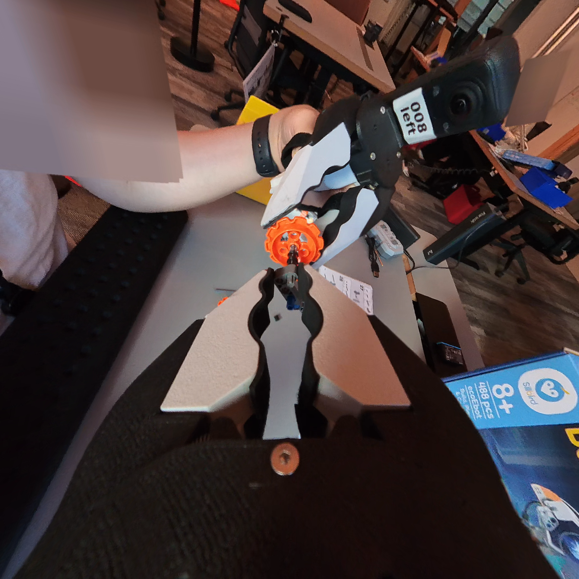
From the camera, how far is the small grey beam assembly at (286, 279)? [millimetres] Reply in plain English.
Answer: About 147 millimeters from the camera.
Is the blue pin at (292, 302) farther from the camera than the blue box at (514, 404), or is it the other way around? Reply in plain English.
Answer: The blue box sits farther back.
How far away from the viewer does the black axle at (292, 255) sit? [millimetres] Reply in plain English.
Answer: It's roughly 157 millimeters from the lens.
How far away does the point at (236, 429) sit from the point where this was shot? [millimetres] Reply in plain English.
Answer: It's roughly 59 millimeters from the lens.
Checking: how far is the blue pin at (292, 302) from the blue box at (514, 404)? [millimetres] Reply in plain English.
Answer: roughly 290 millimeters
Find out if the point at (305, 122) is farther than 400 millimeters from the camera
(yes/no)
Answer: No
which is deeper the point at (97, 382) or the point at (225, 365)
Reply in plain English.
Answer: Farther: the point at (97, 382)
Which one's nearer, the point at (444, 4) or the point at (290, 541)? Reply in plain English.
Answer: That's the point at (290, 541).
